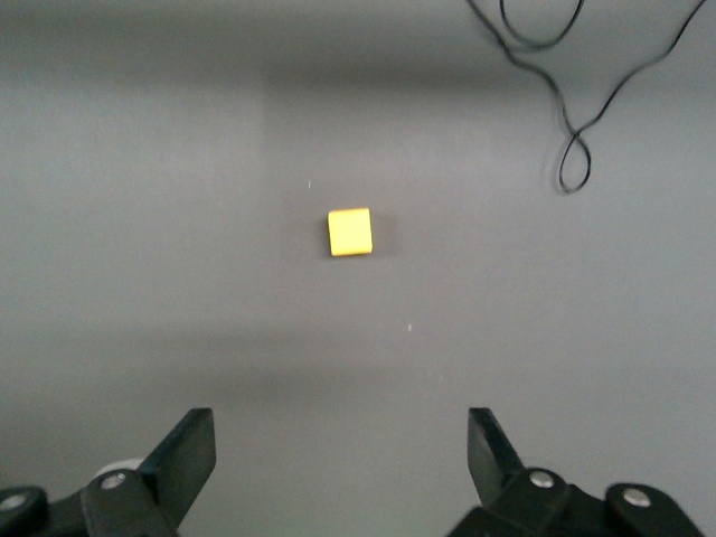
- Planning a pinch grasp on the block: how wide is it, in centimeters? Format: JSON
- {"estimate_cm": 5.7}
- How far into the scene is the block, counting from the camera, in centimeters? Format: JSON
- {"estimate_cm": 55.0}
